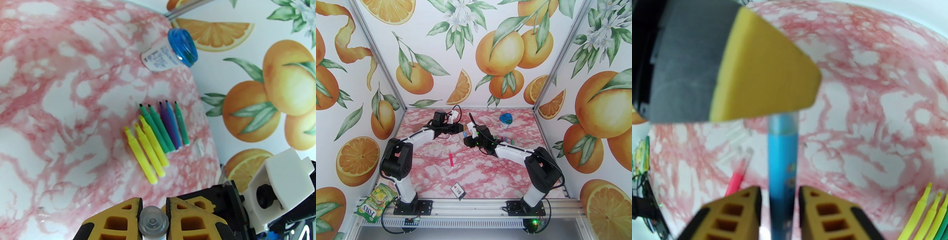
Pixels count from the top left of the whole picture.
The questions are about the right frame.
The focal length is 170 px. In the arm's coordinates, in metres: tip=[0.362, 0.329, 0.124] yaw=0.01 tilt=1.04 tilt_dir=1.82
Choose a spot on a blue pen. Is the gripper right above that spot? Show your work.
Blue pen: pixel (781, 166)
Where the gripper would land: (785, 195)
Gap right in the image ≈ 0.008 m (measured parallel to the ground, though from here the point appears left of the landing spot)
Gap up in the image ≈ 0.014 m
Image right, in the arm's axes = (cos(yaw), sin(yaw)) = (cos(0.01), sin(0.01)) = (1.000, 0.010)
Image up, in the arm's axes = (-sin(yaw), cos(yaw)) = (-0.010, 1.000)
Move = gap right × image right + gap up × image up = 0.008 × (1.000, 0.010) + 0.014 × (-0.010, 1.000) = (0.008, 0.014) m
New position = tip + move = (0.362, 0.329) + (0.008, 0.014) = (0.370, 0.343) m
Length of the move = √(0.008² + 0.014²) = 0.016 m
Lined up (within 0.02 m)? 0.016 < 0.02, so yes
